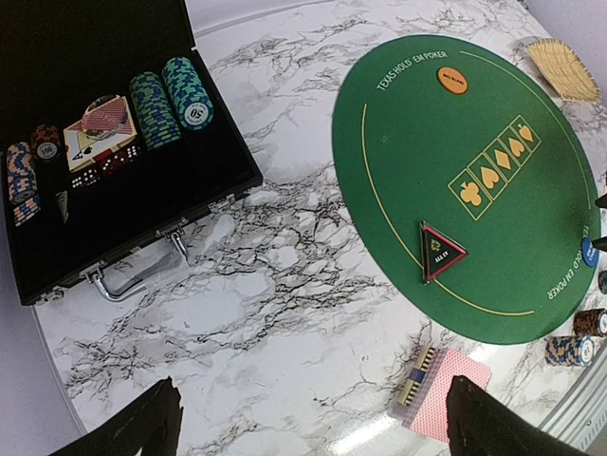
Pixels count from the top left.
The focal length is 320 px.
In the image, the black hinged case located at (70, 52) is, relative to the black triangular button located at (441, 252), on the left.
the on-screen vertical direction for getting the black hinged case located at (70, 52) to the black triangular button located at (441, 252) is down
